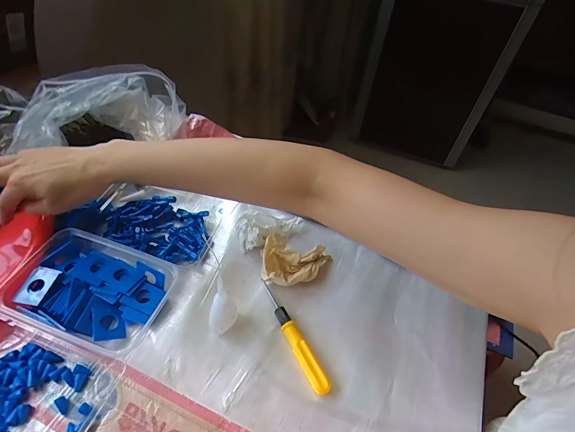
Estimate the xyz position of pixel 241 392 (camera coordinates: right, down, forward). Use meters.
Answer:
(-0.047, 0.181, 0.357)

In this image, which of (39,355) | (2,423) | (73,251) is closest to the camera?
(2,423)

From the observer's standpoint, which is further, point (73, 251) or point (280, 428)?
point (73, 251)

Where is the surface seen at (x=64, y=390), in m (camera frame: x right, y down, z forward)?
(-0.221, 0.173, 0.347)

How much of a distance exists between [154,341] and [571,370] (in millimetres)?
366

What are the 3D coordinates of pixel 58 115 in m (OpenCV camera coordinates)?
(-0.308, -0.135, 0.470)

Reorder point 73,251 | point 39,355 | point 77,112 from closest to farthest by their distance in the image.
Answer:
point 39,355 < point 73,251 < point 77,112

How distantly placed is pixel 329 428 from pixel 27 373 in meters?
0.306

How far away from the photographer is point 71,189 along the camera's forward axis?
1.270ft

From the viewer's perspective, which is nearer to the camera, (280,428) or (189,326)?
(280,428)

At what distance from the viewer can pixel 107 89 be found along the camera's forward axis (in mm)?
515

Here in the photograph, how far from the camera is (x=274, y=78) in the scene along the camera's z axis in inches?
60.09

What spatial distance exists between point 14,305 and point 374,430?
0.394 metres

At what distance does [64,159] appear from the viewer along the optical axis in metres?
0.388

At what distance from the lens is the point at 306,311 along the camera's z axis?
42.5cm

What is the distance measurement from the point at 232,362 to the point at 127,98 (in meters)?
0.428

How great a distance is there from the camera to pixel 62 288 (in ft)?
1.284

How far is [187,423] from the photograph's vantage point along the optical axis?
1.099 ft

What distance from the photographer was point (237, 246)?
0.466 metres

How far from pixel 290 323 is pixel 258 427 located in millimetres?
105

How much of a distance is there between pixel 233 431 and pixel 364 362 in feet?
0.504

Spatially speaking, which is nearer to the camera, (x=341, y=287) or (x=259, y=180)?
(x=259, y=180)

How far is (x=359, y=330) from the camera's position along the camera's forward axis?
1.368ft
